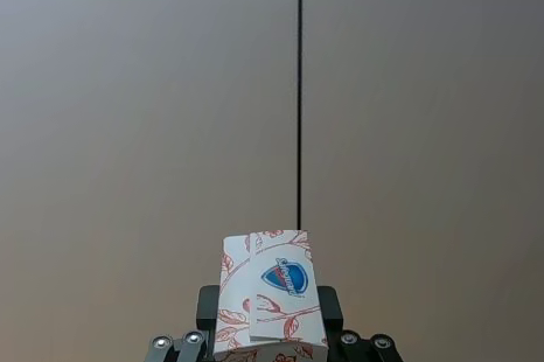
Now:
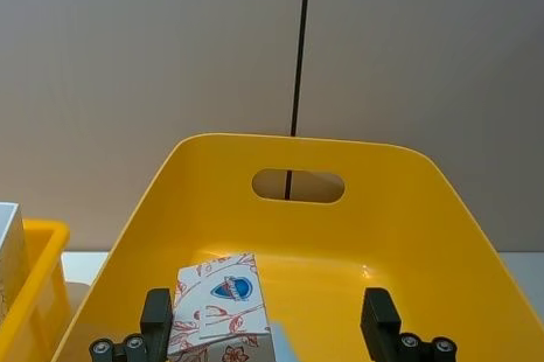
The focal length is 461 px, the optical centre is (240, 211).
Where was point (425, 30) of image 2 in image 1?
[398, 286]
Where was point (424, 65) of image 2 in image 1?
[403, 312]
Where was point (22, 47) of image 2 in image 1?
[77, 309]
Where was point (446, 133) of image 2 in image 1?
out of view
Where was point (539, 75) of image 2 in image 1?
[503, 315]
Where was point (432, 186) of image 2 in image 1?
out of view
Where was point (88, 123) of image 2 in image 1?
out of view
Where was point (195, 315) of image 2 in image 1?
moved
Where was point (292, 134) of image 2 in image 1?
out of view
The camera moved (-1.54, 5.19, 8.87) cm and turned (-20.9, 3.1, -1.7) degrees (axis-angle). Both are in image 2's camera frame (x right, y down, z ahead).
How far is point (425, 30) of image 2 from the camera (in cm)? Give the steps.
Match in image 1: (398, 286)
Lens distortion: small
Corrected for the turn = (398, 286) rotated by (20.9, -3.1, 1.7) degrees = (371, 120)
Disparity in y = 120 - 30 = 90 px
Pixels from centre = 120 - 211 = -91 px
Depth = (focal length * move down - pixels from centre * move ahead) / disparity = (461 * 5.19 - (-91) * 8.87) / 90 = (2392.59 - (-807.17)) / 90 = 3199.76 / 90 = 35.6 cm
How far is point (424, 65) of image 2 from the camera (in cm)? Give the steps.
Match in image 1: (403, 312)
Lens distortion: small
Corrected for the turn = (403, 312) rotated by (20.9, -3.1, 1.7) degrees = (373, 146)
Disparity in y = 146 - 65 = 81 px
Pixels from centre = 146 - 211 = -65 px
Depth = (focal length * move down - pixels from centre * move ahead) / disparity = (461 * 5.19 - (-65) * 8.87) / 81 = (2392.59 - (-576.55)) / 81 = 2969.14 / 81 = 36.7 cm
